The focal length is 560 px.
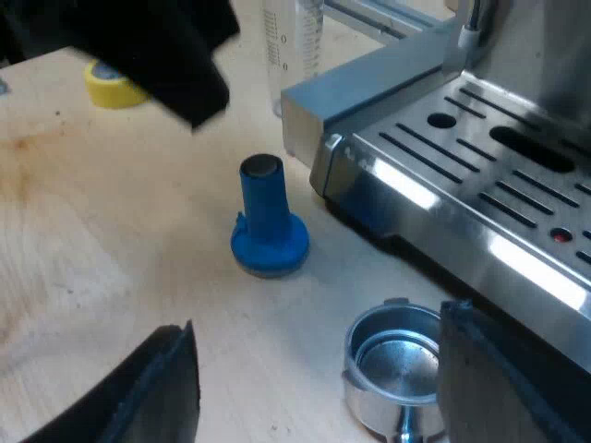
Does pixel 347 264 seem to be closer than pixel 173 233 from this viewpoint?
Yes

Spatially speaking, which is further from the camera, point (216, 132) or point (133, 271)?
point (216, 132)

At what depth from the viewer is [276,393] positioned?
0.978 ft

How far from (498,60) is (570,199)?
0.123m

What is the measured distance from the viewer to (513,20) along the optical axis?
36.5 centimetres

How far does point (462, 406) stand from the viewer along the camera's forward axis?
0.348 feet

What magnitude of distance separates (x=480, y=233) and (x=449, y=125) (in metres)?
0.107

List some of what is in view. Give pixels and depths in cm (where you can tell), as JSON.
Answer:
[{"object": "blue tamper", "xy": [267, 226], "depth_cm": 34.0}, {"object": "metal holder", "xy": [395, 368], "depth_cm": 28.7}, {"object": "espresso machine", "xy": [462, 157], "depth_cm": 34.5}, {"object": "measuring glass", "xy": [294, 41]}]

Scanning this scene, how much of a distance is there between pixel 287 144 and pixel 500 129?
15.9 cm

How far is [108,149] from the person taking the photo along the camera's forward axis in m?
0.458

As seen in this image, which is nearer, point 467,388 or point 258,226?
point 467,388

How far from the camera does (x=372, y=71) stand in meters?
0.432

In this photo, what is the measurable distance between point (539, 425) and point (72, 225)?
0.375 m

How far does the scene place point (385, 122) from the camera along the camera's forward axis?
1.232 ft

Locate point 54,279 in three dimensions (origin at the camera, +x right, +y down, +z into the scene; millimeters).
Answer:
(-159, 30, 361)

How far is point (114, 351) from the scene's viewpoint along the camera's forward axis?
1.052 feet

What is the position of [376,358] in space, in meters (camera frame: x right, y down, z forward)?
(0.037, 0.065, 0.291)

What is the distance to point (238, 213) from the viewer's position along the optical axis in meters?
0.364
